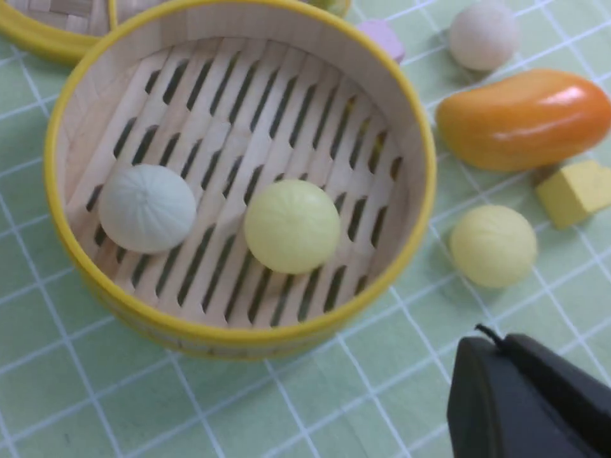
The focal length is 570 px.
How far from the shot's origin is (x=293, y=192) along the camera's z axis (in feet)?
1.031

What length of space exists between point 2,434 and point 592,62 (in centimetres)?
48.7

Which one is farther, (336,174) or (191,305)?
(336,174)

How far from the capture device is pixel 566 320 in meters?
0.387

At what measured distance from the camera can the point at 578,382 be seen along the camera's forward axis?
0.100 metres

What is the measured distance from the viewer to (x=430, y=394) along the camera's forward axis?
35.2cm

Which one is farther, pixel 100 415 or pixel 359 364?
pixel 359 364

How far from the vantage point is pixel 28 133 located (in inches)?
14.13

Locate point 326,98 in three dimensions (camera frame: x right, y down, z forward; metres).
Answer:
(0.014, -0.087, 0.383)

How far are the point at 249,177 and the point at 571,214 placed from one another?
215 mm

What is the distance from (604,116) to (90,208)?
0.333m

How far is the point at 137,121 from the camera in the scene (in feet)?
1.139

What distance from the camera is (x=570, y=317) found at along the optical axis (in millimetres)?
388

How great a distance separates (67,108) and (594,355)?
354 millimetres

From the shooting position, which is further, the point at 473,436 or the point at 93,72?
the point at 93,72

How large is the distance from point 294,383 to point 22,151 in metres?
0.222

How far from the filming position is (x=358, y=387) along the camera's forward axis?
345 mm

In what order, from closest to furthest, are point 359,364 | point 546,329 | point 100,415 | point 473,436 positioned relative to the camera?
point 473,436 < point 100,415 < point 359,364 < point 546,329

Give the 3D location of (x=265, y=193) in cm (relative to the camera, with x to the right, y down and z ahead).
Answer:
(-2.2, -2.0, 31.7)

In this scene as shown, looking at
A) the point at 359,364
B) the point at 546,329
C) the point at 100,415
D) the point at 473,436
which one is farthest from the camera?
the point at 546,329

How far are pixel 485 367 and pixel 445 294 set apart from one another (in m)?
0.280

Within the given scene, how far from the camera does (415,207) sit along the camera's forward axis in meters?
0.334

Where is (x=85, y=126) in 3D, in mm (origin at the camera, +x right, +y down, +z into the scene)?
(-131, -61, 336)
